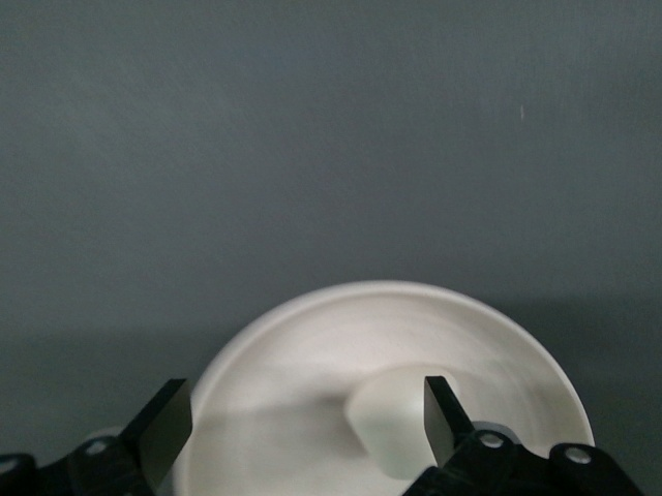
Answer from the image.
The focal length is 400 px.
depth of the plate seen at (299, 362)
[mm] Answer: Approx. 204 millimeters.
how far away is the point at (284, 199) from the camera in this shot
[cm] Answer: Approx. 20.6 centimeters.
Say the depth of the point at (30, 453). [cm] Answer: Approx. 22.5 centimeters.
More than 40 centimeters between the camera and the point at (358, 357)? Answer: No.
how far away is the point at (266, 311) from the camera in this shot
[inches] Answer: Approx. 8.4 inches.
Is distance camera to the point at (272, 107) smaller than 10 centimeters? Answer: No.
